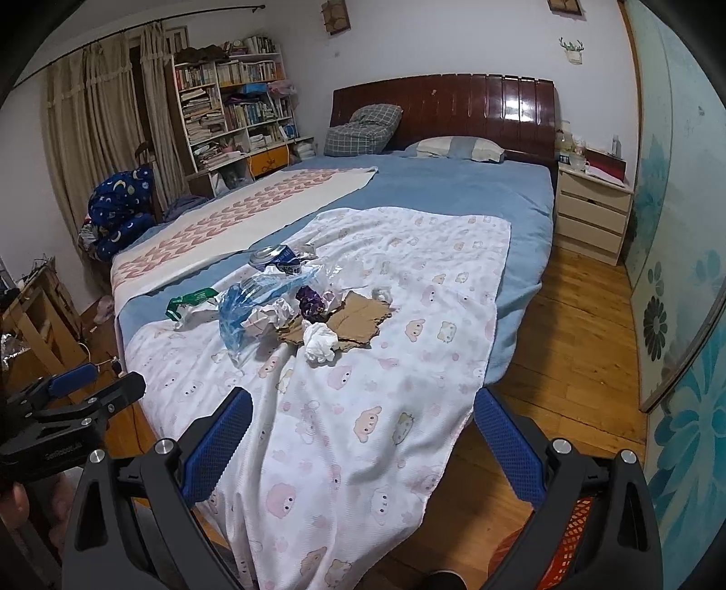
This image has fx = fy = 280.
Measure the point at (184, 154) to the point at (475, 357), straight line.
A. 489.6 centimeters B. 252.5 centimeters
B
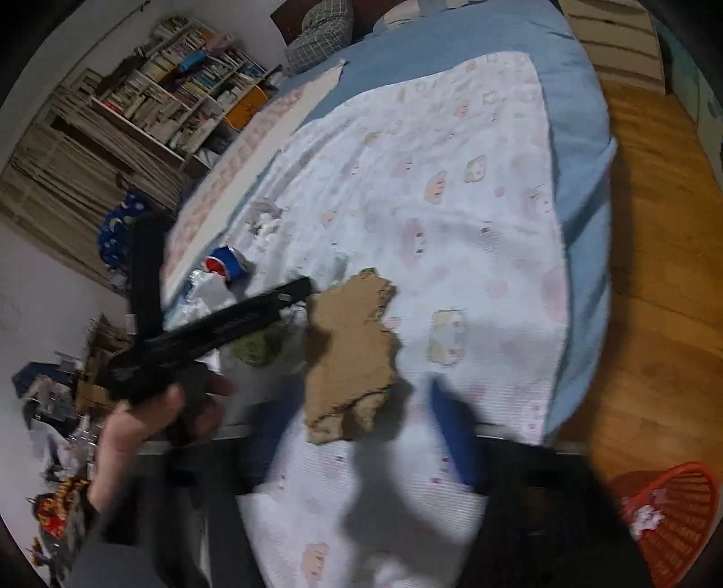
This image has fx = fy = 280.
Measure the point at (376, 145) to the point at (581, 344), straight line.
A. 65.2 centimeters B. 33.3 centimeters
B
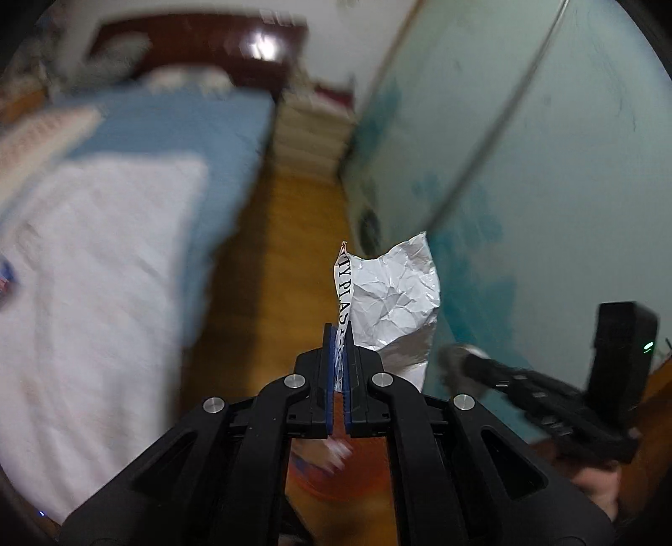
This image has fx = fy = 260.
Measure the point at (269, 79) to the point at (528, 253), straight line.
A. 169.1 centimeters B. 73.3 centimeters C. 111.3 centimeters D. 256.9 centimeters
A
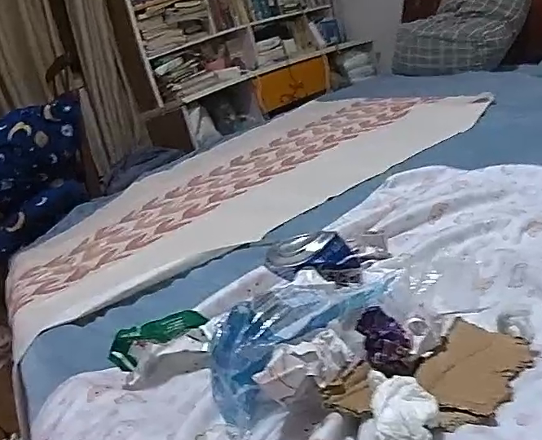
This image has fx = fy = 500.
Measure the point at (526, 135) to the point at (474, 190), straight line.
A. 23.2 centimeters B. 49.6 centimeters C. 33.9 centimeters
C
